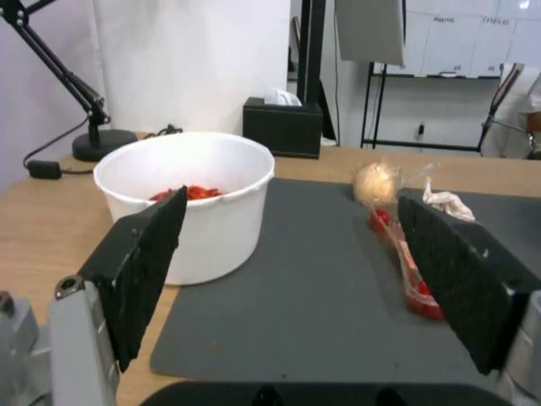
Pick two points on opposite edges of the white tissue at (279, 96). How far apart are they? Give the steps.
Real span ≈ 9.1 cm
Edge pixels: (264, 95), (298, 98)
Apparent span = √((298 − 264)² + (98 − 95)²) = 34 px
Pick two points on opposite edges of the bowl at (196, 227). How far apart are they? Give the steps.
Real span ≈ 22.2 cm
Edge pixels: (176, 134), (208, 280)
Apparent span = √((208 − 176)² + (280 − 134)²) = 149 px
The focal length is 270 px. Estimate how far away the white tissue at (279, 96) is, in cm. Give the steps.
Distance = focal length × real span / apparent span = 270 × 9.1 / 34 = 72.3 cm
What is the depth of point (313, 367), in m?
0.256
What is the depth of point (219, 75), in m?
0.785
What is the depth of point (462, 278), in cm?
8.6
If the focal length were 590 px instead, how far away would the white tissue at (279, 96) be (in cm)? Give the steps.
Distance = focal length × real span / apparent span = 590 × 9.1 / 34 = 157.9 cm
